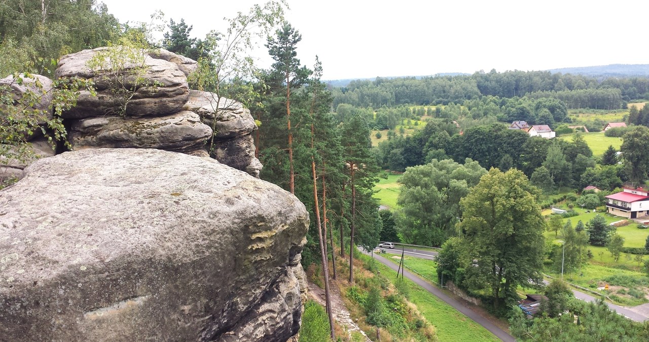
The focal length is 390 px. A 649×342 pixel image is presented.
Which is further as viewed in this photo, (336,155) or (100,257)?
(336,155)

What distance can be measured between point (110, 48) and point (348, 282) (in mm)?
21966

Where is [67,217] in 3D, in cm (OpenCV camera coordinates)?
(-442, 80, 672)

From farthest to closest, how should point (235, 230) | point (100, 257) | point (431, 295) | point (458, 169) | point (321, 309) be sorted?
point (458, 169) → point (431, 295) → point (321, 309) → point (235, 230) → point (100, 257)

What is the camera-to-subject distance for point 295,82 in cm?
2016

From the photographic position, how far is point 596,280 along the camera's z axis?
39062 millimetres

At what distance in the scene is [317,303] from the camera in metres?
20.2

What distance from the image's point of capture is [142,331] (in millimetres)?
6281

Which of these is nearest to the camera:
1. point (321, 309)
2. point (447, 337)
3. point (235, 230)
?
point (235, 230)

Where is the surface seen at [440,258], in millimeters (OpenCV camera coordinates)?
(10605, 7925, 35562)

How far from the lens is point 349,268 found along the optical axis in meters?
30.6

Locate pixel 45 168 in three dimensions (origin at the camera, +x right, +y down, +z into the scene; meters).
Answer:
(-6.12, -0.05, 8.56)

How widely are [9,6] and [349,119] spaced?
23.9m

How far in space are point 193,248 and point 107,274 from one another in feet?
4.30

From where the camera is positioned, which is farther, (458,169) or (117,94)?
(458,169)

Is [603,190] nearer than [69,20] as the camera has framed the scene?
No

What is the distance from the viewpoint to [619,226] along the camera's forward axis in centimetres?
5591

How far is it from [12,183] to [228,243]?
18.9ft

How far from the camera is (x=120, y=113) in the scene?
40.8 ft

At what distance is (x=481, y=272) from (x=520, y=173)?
27.7 ft

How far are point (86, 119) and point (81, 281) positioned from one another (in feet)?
27.1

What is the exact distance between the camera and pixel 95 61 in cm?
1177

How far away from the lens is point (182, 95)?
43.3 feet
